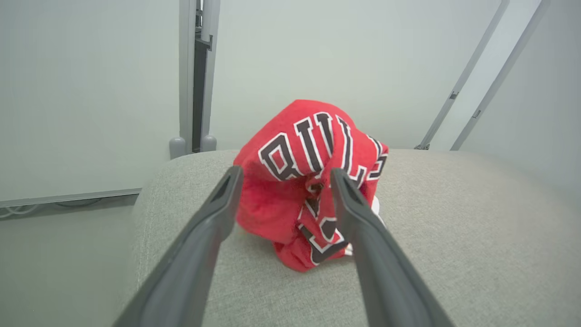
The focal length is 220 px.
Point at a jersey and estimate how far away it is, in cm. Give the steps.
Position in the image: (309, 181)
Endpoints: (264, 237), (355, 125)
Size in pixels = √((355 - 264)² + (237 - 125)²) = 144 px
Actual size ≈ 11.8 cm
Distance from the camera = focal length · actual size / size in pixels = 220 · 11.8 / 144 = 18.0 cm
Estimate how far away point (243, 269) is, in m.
0.202
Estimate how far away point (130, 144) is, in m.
0.553
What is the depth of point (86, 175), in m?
0.544
